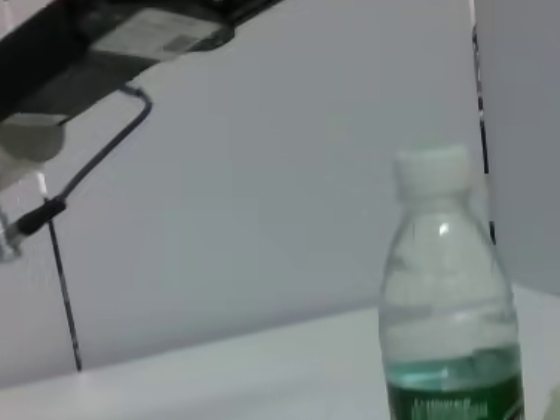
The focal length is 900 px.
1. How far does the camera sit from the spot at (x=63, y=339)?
76.8 cm
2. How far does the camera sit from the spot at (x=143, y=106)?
76.0 cm
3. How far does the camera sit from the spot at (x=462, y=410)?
35.4 cm
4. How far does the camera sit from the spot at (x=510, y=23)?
77.6 cm
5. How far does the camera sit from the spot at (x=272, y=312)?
81.6 cm
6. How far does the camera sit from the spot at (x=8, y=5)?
72.6 cm
